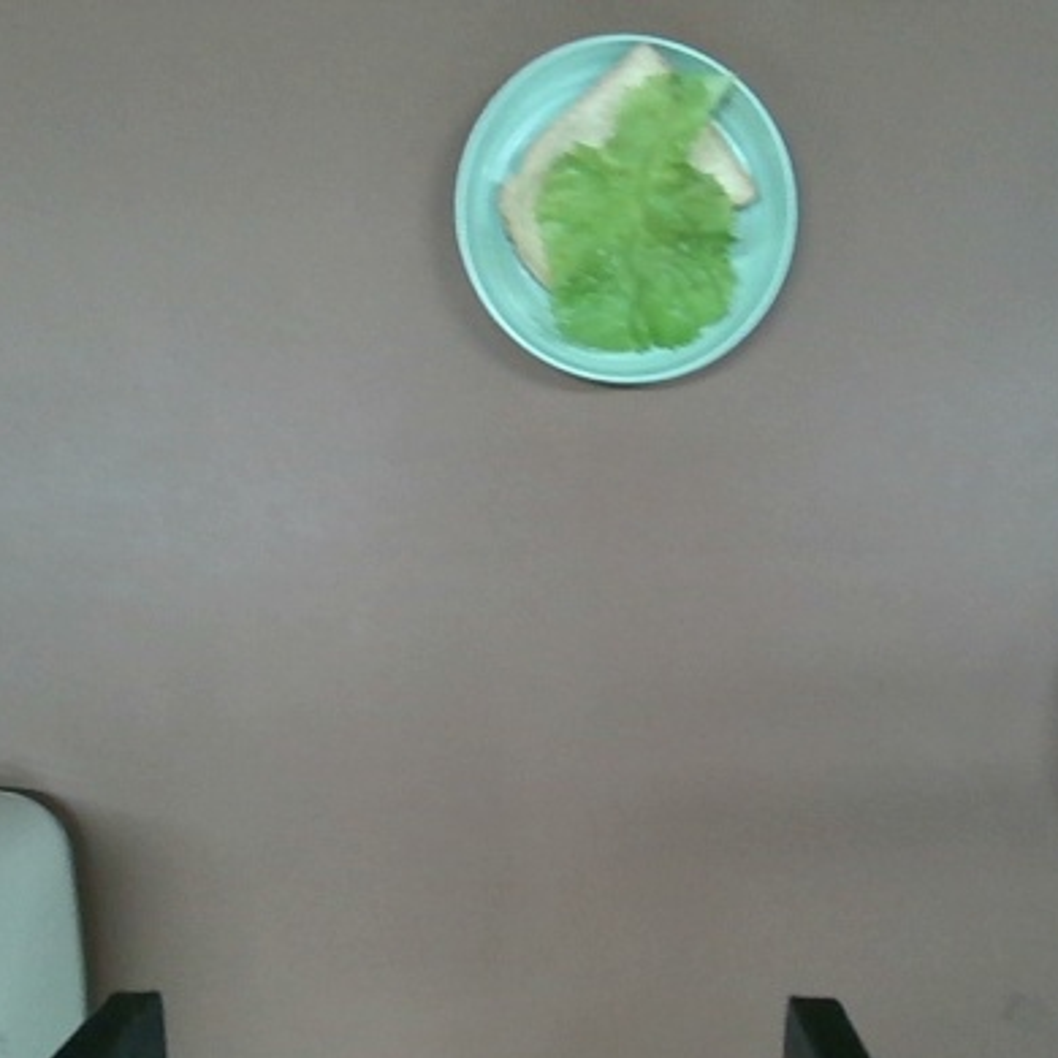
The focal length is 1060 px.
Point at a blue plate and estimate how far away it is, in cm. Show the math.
Pixel: (535, 96)
Edge pixels: (457, 210), (796, 210)
Apparent span = 796 - 457 = 339 px
True span ~ 20.0 cm
Distance = focal length * true span / apparent span = 1060 * 20.0 / 339 = 62.5 cm
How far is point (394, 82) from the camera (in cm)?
62.7
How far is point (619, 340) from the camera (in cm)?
62.8
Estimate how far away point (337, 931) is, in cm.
67.1
